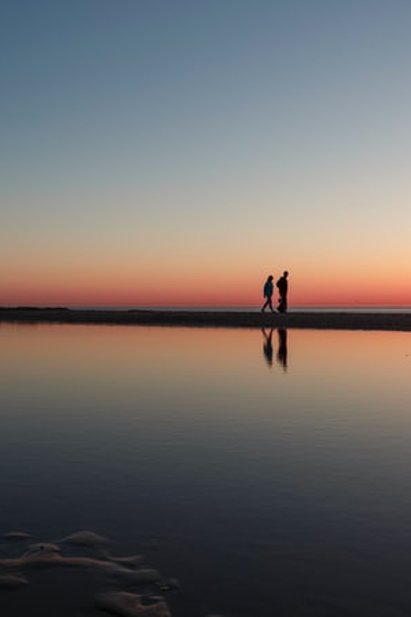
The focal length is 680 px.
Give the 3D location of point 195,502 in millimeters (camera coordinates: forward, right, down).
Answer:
(7907, -114, 2286)

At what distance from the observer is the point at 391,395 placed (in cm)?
1639

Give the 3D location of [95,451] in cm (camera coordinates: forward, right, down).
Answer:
(1048, -171, 222)

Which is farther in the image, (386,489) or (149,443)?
(149,443)

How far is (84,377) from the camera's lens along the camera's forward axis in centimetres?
2005

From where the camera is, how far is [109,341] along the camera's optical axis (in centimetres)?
3566

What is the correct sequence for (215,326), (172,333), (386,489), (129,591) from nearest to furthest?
(129,591), (386,489), (172,333), (215,326)

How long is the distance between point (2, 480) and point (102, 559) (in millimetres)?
3182

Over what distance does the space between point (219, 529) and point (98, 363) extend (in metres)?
17.4

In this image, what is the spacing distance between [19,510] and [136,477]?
1.85 metres

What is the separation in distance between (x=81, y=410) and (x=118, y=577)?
8776 millimetres

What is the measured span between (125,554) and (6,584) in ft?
3.74

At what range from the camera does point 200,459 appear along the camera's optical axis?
997 centimetres

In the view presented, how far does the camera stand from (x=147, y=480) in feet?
29.1

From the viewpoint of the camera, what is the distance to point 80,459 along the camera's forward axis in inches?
392

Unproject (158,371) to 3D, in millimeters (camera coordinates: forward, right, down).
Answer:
(21211, -1460, 1986)

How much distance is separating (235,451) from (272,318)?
43.2 m

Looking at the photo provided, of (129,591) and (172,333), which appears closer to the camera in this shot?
(129,591)

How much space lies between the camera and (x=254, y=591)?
549 cm

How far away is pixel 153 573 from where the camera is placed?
5.84 metres

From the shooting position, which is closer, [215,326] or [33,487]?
[33,487]

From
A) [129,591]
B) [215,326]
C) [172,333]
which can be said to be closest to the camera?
[129,591]

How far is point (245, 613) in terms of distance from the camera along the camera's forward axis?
5.11 m
